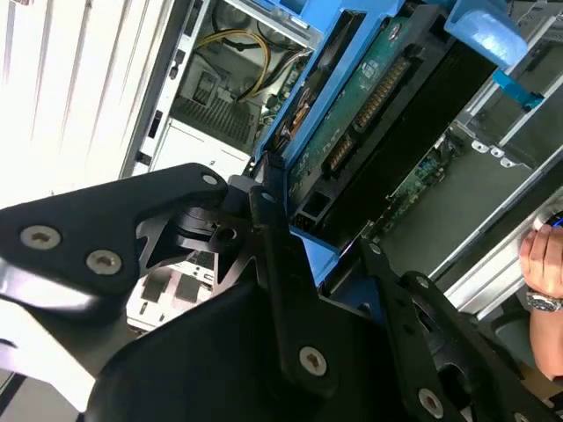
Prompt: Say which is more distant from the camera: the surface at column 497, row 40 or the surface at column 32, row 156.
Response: The surface at column 32, row 156

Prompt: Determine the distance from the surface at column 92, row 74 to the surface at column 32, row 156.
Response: About 16.8 centimetres

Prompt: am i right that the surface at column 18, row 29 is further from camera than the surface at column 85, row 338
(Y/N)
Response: Y

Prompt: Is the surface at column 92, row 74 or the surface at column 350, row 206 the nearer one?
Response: The surface at column 350, row 206

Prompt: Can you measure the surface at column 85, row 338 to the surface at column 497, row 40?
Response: About 12.0 centimetres

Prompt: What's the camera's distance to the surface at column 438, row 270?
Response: About 37.4 centimetres

